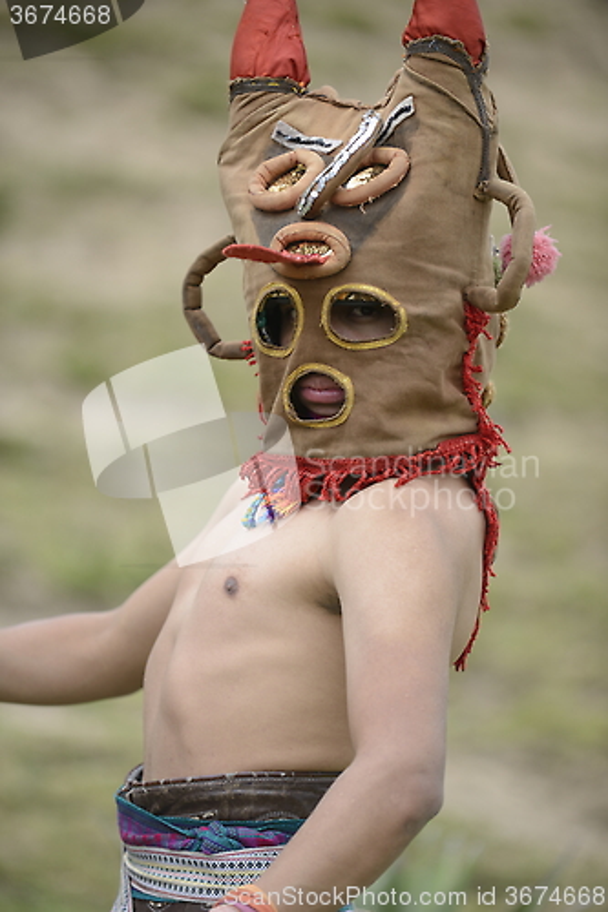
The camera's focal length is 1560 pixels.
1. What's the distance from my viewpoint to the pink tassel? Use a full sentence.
The distance between the camera and the pink tassel comes out to 1.78 m.
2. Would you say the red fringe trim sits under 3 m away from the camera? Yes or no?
yes
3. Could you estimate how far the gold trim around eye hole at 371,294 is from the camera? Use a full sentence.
Along the camera's viewing axis, the gold trim around eye hole at 371,294 is 1.62 m out.
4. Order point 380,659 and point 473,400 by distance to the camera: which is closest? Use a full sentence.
Comparing how far point 380,659 and point 473,400 are from the camera, the nearer is point 380,659.
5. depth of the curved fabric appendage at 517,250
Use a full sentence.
Measured from the camera, the curved fabric appendage at 517,250 is 1.62 m away.
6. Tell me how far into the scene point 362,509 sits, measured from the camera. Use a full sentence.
The distance from the camera to point 362,509 is 1.59 m.
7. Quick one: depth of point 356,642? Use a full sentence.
The distance between the camera and point 356,642 comes out to 1.50 m.
